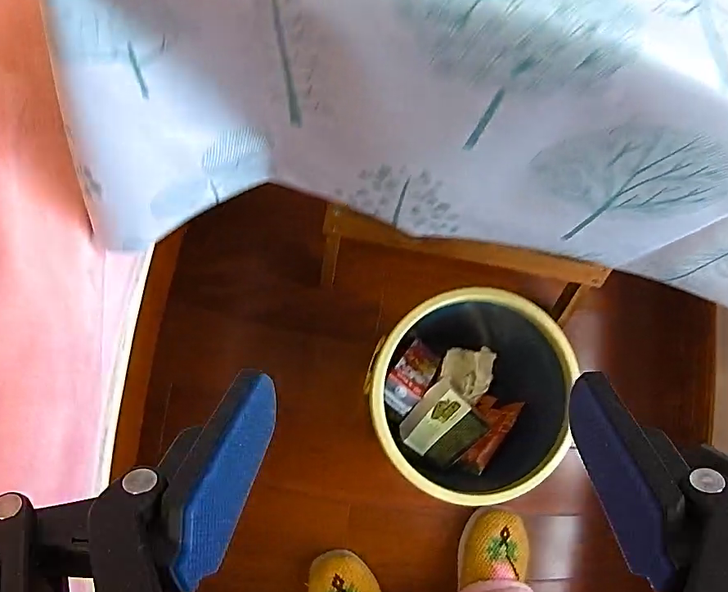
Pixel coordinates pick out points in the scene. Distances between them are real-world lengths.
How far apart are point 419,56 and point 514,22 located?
36 mm

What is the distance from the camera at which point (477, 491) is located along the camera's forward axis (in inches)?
20.67

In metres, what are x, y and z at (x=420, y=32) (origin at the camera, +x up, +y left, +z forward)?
(0.087, -0.017, 0.149)

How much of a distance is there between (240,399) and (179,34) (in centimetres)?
14.1

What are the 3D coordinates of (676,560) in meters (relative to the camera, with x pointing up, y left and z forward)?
(-0.042, -0.046, 0.058)

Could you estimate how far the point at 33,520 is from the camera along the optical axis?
0.07 meters

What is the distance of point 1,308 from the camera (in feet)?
0.79

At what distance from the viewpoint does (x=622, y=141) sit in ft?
0.58

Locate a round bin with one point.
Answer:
(563, 432)

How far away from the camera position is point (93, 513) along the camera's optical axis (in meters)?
0.07

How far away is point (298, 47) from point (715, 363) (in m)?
0.91

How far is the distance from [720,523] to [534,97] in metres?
0.15

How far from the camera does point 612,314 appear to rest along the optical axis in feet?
2.72

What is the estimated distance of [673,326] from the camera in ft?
2.76

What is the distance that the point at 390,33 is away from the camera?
151 millimetres

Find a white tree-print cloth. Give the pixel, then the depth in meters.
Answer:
[441,20], 0.143 meters

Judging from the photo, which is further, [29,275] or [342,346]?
[342,346]

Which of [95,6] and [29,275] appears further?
[29,275]

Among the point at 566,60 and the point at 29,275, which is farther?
the point at 29,275
